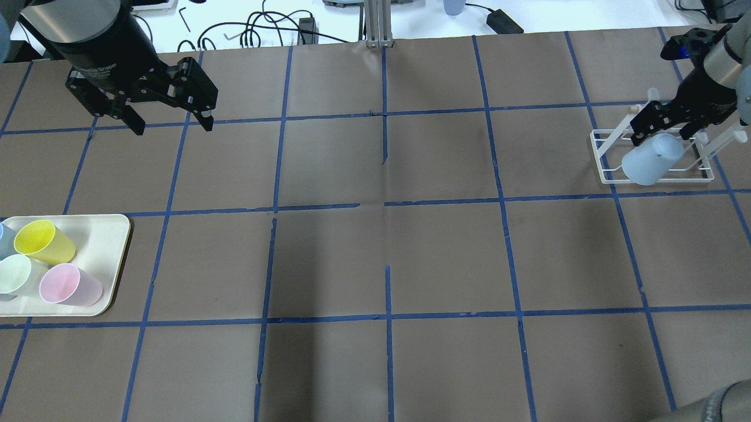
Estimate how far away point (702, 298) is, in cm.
77.1
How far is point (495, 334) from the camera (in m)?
0.77
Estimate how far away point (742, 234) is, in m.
0.81
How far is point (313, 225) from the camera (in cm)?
87.1
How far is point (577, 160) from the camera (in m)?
0.90
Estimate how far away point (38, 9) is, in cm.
33.2
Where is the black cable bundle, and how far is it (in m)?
(258, 20), 1.232 m
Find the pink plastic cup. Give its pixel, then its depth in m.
(67, 285), 0.807 m
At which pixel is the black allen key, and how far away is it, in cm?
(179, 12), 128.8 cm
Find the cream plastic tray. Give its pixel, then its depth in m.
(100, 241), 0.878 m
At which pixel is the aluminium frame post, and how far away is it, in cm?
(378, 26), 100.2 cm
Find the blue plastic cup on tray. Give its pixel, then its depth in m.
(7, 249), 0.819 m
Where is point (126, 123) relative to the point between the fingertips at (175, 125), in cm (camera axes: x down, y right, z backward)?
0.2, -4.9, 2.4
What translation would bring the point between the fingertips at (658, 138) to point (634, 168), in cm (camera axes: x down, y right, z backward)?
5.1, -1.8, -4.1
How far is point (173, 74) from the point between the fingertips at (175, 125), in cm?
10.9
